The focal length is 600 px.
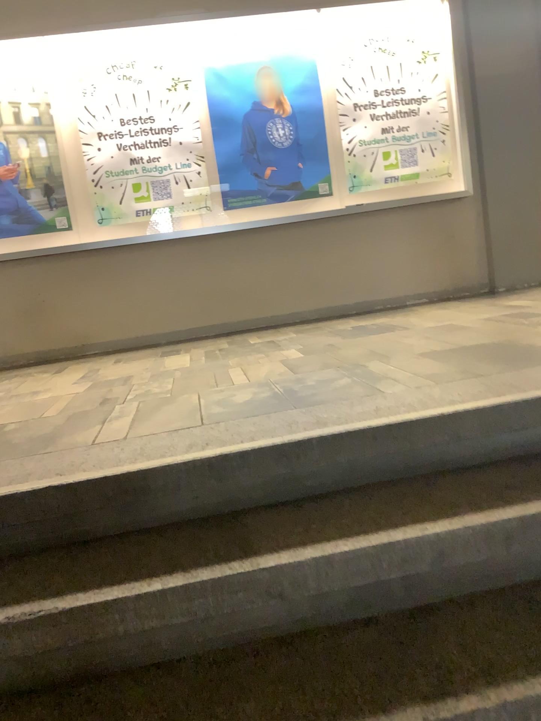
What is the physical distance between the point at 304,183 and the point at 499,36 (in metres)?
1.84

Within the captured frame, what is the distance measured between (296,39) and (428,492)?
3956 mm

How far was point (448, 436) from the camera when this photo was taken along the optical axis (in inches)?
60.5

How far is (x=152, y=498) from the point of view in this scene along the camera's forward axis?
4.78 ft

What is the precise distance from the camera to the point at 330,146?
4496 mm

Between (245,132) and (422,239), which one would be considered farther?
(422,239)

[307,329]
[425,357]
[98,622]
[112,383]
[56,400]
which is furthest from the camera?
[307,329]

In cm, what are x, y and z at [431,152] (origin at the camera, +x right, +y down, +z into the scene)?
(124, -154, 459)

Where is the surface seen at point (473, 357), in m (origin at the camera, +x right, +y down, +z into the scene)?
(0.73, 0.02, 2.14)

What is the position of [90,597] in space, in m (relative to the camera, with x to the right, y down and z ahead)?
(-0.35, 0.48, 1.17)

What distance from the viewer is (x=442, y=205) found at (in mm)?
4695

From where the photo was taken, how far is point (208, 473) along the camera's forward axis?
1462 mm

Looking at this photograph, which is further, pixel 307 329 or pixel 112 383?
pixel 307 329

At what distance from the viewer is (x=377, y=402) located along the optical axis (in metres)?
1.69

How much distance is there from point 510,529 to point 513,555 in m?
0.07

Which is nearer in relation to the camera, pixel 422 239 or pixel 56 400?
pixel 56 400

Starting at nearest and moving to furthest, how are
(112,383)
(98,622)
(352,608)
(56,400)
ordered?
(98,622) < (352,608) < (56,400) < (112,383)

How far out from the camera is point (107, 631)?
3.88ft

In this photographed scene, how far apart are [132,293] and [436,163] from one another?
252 centimetres

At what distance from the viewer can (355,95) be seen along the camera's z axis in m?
4.48

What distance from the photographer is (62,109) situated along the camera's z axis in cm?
422

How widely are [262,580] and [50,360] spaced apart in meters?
3.55

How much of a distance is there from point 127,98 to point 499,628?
4.15m
